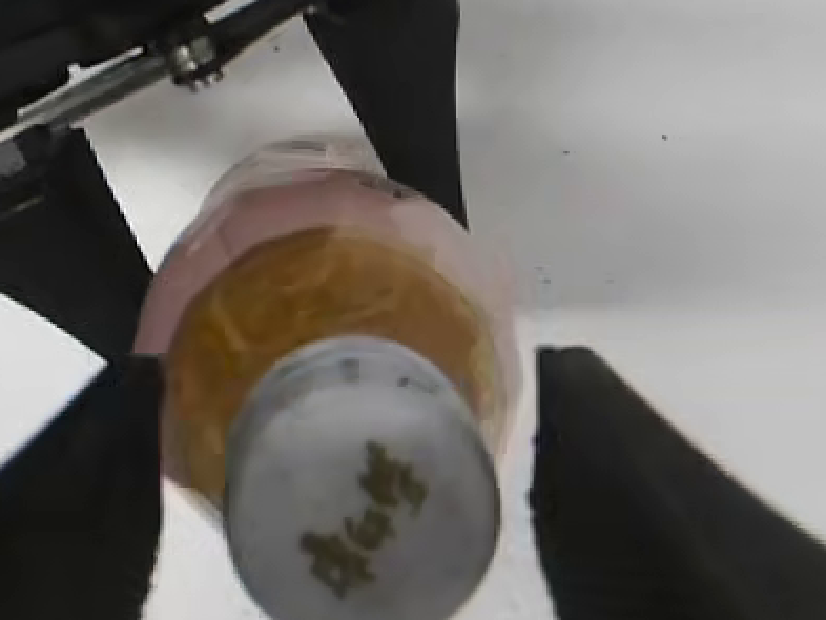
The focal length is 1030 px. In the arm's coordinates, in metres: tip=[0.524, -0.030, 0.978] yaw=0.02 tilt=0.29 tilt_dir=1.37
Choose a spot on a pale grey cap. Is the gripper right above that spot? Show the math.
Pale grey cap: pixel (360, 494)
Spot straight below the gripper: (354, 429)
Gap right in the picture: about -0.001 m
Gap up in the picture: about -0.002 m
Picture right, in the arm's axes = (cos(yaw), sin(yaw)) = (cos(0.02), sin(0.02)) = (1.000, 0.020)
Picture up, in the arm's axes = (-sin(yaw), cos(yaw)) = (-0.020, 1.000)
Move = gap right * picture right + gap up * picture up = -0.001 * (1.000, 0.020) + (-0.002) * (-0.020, 1.000) = (-0.001, -0.002) m
New position = tip + move = (0.524, -0.030) + (-0.001, -0.002) = (0.523, -0.032) m
Length of the move = sqrt((-0.001)^2 + (-0.002)^2) = 0.002 m
Lined up (within 0.02 m)? 0.002 < 0.02, so yes
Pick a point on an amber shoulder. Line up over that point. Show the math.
Amber shoulder: pixel (297, 305)
Spot straight below the gripper: (354, 429)
Gap right in the picture: about -0.006 m
Gap up in the picture: about 0.009 m
Picture right, in the arm's axes = (cos(yaw), sin(yaw)) = (cos(0.02), sin(0.02)) = (1.000, 0.020)
Picture up, in the arm's axes = (-sin(yaw), cos(yaw)) = (-0.020, 1.000)
Move = gap right * picture right + gap up * picture up = -0.006 * (1.000, 0.020) + 0.009 * (-0.020, 1.000) = (-0.006, 0.009) m
New position = tip + move = (0.524, -0.030) + (-0.006, 0.009) = (0.518, -0.021) m
Length of the move = sqrt((-0.006)^2 + 0.009^2) = 0.011 m
Lined up before moving (within 0.02 m)? 0.011 < 0.02, so yes
